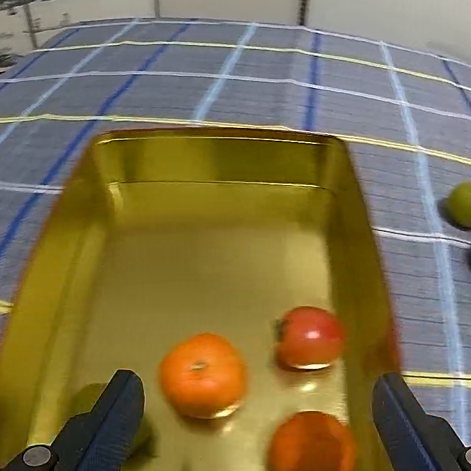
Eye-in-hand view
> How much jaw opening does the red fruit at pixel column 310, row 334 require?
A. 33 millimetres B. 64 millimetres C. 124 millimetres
A
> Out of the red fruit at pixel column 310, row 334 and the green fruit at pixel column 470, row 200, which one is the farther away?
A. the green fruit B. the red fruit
A
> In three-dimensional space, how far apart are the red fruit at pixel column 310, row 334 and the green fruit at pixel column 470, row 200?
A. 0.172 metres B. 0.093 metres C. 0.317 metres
A
